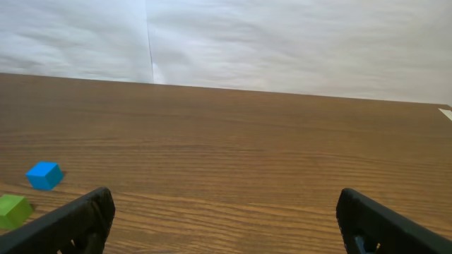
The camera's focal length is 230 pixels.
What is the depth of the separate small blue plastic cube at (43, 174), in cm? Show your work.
True size ≈ 3.8 cm
Opposite edges: (35, 165), (54, 186)
Size in pixels = sqrt((54 - 35)^2 + (186 - 165)^2) = 28 px
Distance = focal length * true size / size in pixels = 230 * 3.8 / 28 = 31.2 cm
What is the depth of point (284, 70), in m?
0.59
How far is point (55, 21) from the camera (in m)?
0.57
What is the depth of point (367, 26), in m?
0.52
